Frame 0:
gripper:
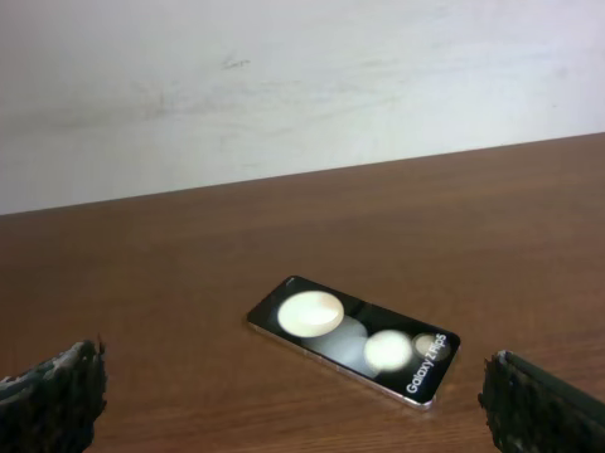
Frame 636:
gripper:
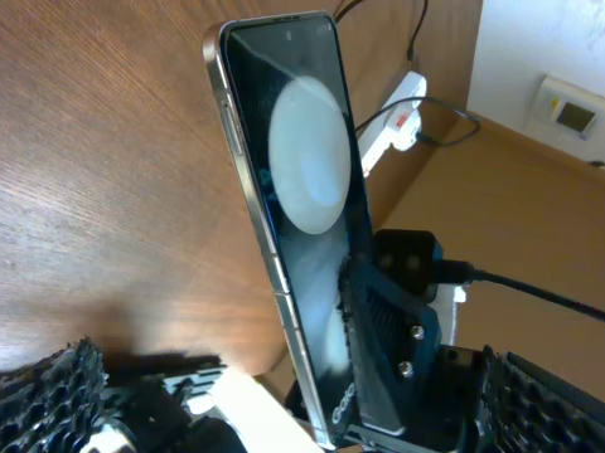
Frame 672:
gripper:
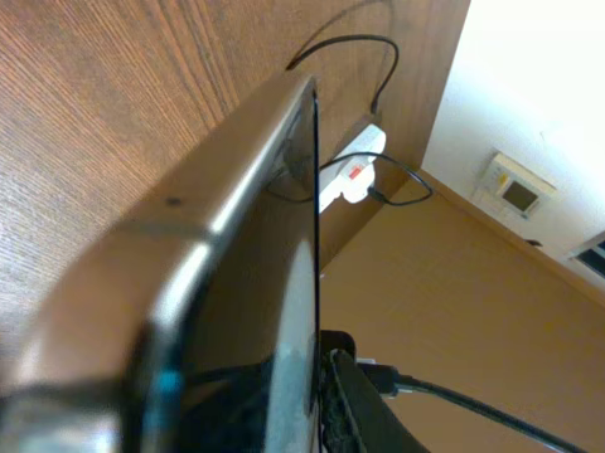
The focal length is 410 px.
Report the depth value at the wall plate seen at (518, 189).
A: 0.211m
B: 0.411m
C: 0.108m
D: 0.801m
D
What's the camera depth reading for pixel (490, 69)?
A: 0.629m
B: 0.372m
A
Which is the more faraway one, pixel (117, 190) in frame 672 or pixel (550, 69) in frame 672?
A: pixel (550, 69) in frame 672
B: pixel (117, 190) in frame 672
A
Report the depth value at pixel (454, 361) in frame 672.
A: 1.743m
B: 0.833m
B
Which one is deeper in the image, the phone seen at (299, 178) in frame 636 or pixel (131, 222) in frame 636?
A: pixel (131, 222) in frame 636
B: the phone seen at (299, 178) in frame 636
A
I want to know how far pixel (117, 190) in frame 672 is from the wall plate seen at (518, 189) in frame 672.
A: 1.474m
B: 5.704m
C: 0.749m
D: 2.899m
C
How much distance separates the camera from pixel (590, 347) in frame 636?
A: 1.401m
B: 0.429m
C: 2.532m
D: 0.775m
D
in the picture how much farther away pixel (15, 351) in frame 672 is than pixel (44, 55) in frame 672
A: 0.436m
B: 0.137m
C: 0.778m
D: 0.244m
B
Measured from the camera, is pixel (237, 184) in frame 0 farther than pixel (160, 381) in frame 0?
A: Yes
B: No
A
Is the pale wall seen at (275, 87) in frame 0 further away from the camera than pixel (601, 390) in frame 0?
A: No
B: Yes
B
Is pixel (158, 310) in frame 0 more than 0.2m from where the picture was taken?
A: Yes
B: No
A
